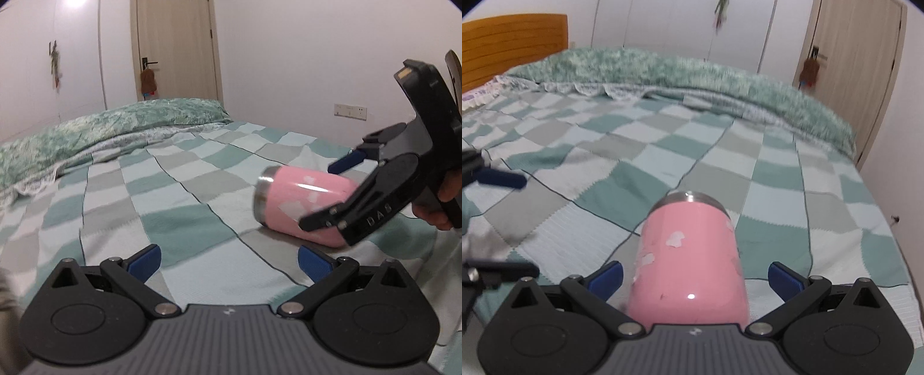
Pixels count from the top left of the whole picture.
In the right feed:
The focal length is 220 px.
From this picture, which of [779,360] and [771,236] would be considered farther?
[771,236]

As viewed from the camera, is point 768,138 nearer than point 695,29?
Yes

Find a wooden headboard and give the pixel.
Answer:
(510, 45)

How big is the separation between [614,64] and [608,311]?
1.077m

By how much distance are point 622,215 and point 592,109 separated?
467 mm

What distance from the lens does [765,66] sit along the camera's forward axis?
5.231 ft

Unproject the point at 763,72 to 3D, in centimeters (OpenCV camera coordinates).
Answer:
(57.5, -97.6, 162.8)

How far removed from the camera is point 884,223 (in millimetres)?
299

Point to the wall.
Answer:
(906, 204)

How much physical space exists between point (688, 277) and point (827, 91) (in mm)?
2002

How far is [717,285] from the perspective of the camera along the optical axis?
0.112 m

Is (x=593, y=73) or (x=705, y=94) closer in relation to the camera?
(x=705, y=94)

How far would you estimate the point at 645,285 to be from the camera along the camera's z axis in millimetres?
115

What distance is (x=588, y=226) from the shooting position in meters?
0.226

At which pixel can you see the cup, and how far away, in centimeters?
(690, 264), 12.1 centimeters

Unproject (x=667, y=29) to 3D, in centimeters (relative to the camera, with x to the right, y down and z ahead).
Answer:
(-23.5, -143.4, 163.3)

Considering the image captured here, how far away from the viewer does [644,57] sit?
869 millimetres

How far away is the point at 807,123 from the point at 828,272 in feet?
2.027

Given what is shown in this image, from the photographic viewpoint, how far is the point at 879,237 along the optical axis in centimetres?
26.3

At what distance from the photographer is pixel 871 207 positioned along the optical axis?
341 mm
